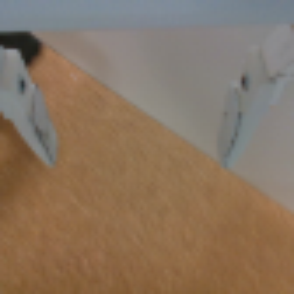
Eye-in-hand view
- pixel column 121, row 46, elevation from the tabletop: 4.1 cm
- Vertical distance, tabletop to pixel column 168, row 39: 7.5 cm
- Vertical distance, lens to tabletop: 40.7 cm
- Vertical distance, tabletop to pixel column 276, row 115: 7.5 cm
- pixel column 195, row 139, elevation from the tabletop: 0.0 cm
